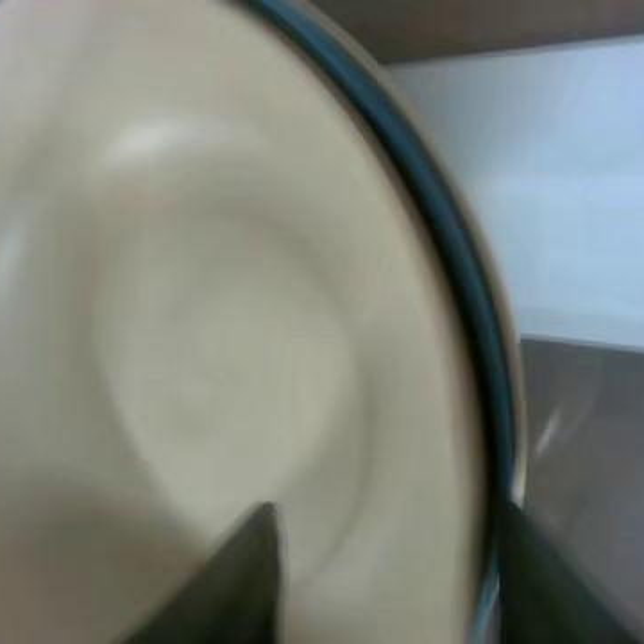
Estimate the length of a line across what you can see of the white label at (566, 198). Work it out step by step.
Physical span ≈ 7.6 cm
Endpoints: (549, 48), (584, 344)
Span in the image = √((584 − 549)² + (344 − 48)²) = 298 px
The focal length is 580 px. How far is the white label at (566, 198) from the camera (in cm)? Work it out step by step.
Distance from the camera = focal length × physical span ÷ span in the image = 580 × 7.6 ÷ 298 = 14.8 cm
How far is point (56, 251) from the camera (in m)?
0.18
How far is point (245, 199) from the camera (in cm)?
16.3
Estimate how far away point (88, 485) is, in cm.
19.3
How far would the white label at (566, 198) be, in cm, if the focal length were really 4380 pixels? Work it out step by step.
Distance from the camera = focal length × physical span ÷ span in the image = 4380 × 7.6 ÷ 298 = 111.7 cm
